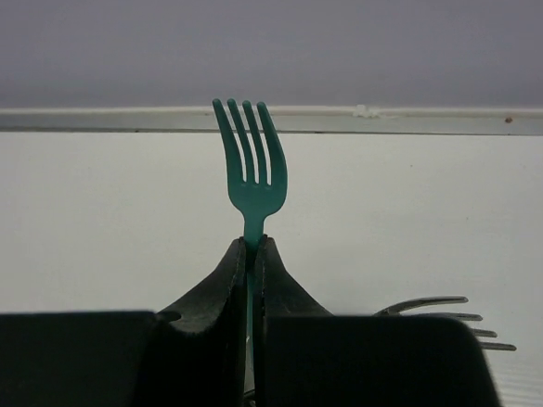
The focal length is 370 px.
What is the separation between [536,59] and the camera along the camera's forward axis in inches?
12.61

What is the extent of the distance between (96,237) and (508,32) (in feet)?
1.371

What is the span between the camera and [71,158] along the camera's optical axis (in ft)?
1.383

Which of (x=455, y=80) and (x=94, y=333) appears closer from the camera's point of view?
(x=94, y=333)

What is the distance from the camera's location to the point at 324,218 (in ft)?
1.117

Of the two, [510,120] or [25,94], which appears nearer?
[510,120]

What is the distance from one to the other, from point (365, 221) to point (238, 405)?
0.904ft

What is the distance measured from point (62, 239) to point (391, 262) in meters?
0.325

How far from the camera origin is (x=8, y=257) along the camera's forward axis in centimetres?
37.7

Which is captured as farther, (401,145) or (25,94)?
(25,94)

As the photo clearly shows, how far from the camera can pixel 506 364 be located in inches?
10.54

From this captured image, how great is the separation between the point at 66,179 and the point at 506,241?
0.445 m

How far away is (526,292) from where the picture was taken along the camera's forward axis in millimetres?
286

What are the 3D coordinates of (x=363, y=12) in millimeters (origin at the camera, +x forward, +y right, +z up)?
(300, 76, 158)

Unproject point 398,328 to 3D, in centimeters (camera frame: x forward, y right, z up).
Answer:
(3.3, 1.1, -1.1)

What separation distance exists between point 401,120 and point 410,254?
0.153 m

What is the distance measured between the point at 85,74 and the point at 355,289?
373 millimetres

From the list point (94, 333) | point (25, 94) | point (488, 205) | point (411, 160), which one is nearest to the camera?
point (94, 333)

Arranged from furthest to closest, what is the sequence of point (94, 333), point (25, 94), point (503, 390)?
point (25, 94)
point (503, 390)
point (94, 333)

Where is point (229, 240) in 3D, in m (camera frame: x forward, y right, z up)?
(0.346, -0.039, -0.035)

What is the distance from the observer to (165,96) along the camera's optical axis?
1.420 feet

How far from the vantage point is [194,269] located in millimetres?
339

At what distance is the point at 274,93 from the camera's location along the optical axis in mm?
403
